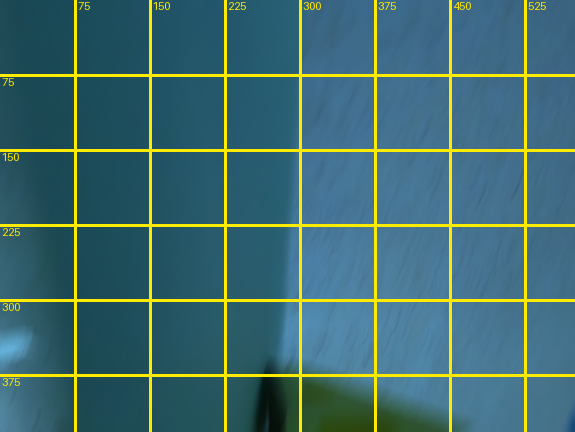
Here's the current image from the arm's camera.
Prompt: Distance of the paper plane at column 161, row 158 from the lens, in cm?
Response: 15.5 centimeters.

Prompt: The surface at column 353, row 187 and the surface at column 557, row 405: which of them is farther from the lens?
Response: The surface at column 557, row 405.

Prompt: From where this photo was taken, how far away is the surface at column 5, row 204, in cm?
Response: 13.2 centimeters.

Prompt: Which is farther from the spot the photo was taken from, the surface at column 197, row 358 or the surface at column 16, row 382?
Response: The surface at column 197, row 358.

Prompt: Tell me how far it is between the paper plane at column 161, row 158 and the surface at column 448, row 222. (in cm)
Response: 16.4 centimeters.

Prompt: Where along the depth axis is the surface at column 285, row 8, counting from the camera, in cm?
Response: 16.7 centimeters.

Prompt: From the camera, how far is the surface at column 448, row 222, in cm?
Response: 25.9 centimeters.

